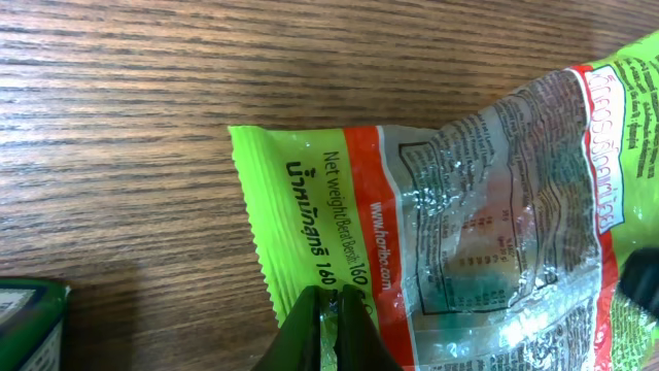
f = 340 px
- Which is closer to the camera if you compare pixel [510, 32] and pixel [182, 171]? Tell me briefly.
- Going with pixel [182, 171].
- Distance from camera: which is greater, pixel [244, 127] or pixel [624, 194]? Answer in a sentence.
- Pixel [624, 194] lies farther out.
- What's the camera's distance to pixel [21, 308]? Tell me briefly.
- Around 62 millimetres.
- Depth reading at pixel [550, 66]? Answer in a sentence.
- It's about 122 millimetres away.
- camera to pixel [524, 114] distance pls
Answer in a sentence.
- The depth is 95 millimetres.
